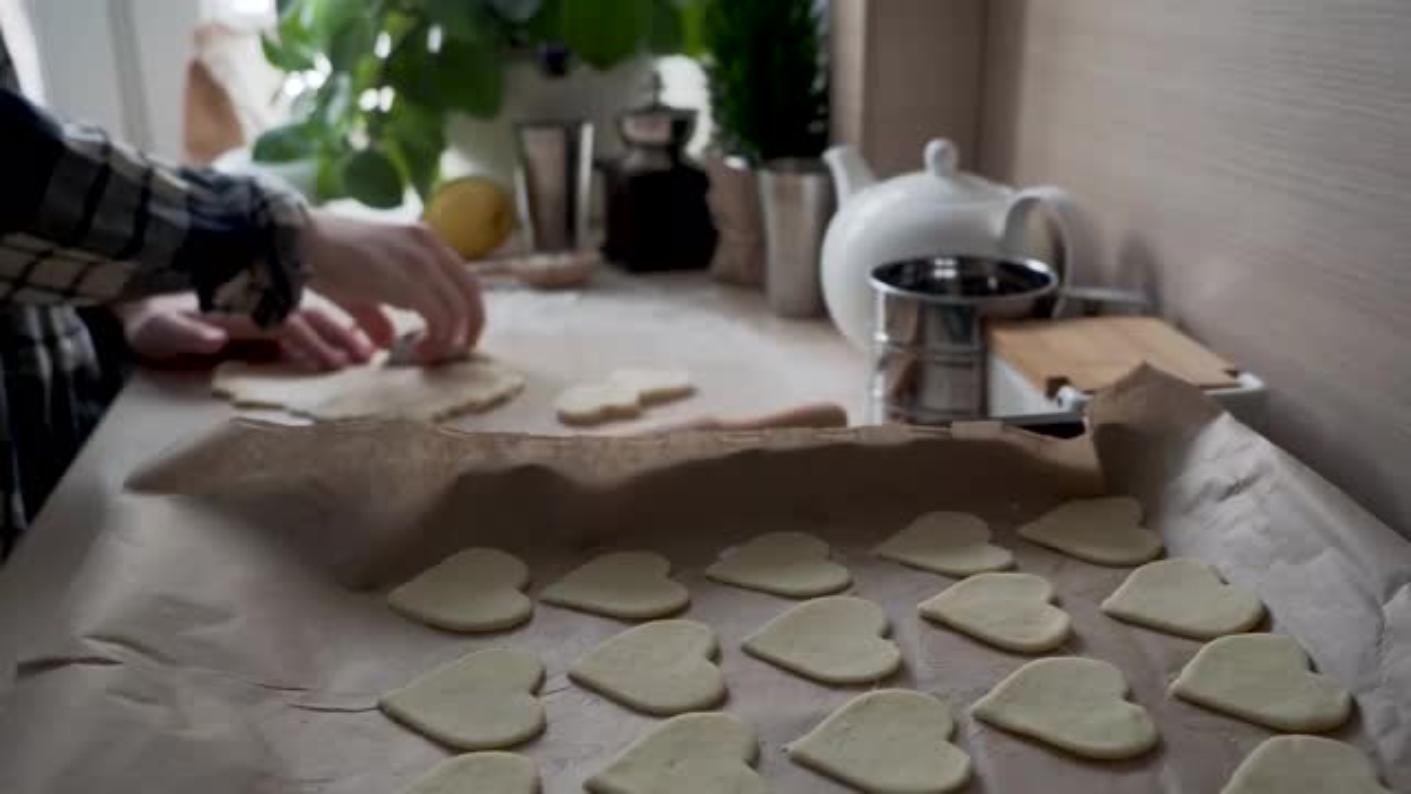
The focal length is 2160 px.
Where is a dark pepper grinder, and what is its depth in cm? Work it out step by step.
Pixel: (658, 192)
Edge pixels: (653, 76), (660, 270)
Apparent size = √((660 − 653)² + (270 − 76)²) = 194 px
Real size ≈ 18.8 cm
Distance from the camera = focal length × real size ÷ apparent size = 2160 × 18.8 ÷ 194 = 209.3 cm
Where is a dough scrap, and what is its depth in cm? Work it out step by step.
Pixel: (371, 389)
Edge pixels: (212, 389), (523, 387)
Apparent size = √((523 − 212)² + (389 − 387)²) = 311 px
Real size ≈ 24.7 cm
Distance from the camera = focal length × real size ÷ apparent size = 2160 × 24.7 ÷ 311 = 171.5 cm
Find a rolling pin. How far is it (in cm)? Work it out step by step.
Pixel: (768, 420)
Edge pixels: (642, 433), (845, 415)
Apparent size = √((845 − 642)² + (433 − 415)²) = 204 px
Real size ≈ 14.8 cm
Distance from the camera = focal length × real size ÷ apparent size = 2160 × 14.8 ÷ 204 = 156.7 cm
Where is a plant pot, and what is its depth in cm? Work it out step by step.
Pixel: (545, 106)
Edge pixels: (442, 159), (651, 71)
Apparent size = √((651 − 442)² + (159 − 71)²) = 227 px
Real size ≈ 22.7 cm
Distance from the camera = focal length × real size ÷ apparent size = 2160 × 22.7 ÷ 227 = 216.0 cm
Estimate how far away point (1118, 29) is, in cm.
165.6
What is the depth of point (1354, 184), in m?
1.371
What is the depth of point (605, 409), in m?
1.669
